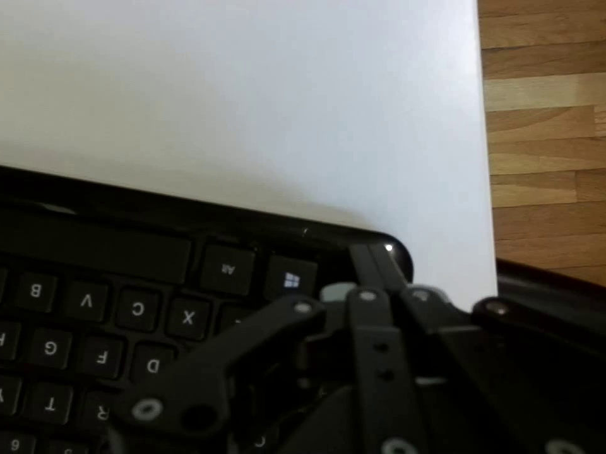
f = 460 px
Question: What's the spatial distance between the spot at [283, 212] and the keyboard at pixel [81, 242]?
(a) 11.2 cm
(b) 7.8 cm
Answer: (b) 7.8 cm

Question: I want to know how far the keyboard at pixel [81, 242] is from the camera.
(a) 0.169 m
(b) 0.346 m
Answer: (a) 0.169 m

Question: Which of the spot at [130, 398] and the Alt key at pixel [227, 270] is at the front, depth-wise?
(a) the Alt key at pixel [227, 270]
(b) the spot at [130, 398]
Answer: (b) the spot at [130, 398]

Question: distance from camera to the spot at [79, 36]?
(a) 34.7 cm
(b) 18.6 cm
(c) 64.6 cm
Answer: (b) 18.6 cm

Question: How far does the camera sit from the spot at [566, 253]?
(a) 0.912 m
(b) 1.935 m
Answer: (a) 0.912 m

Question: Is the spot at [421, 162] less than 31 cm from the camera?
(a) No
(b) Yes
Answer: (b) Yes

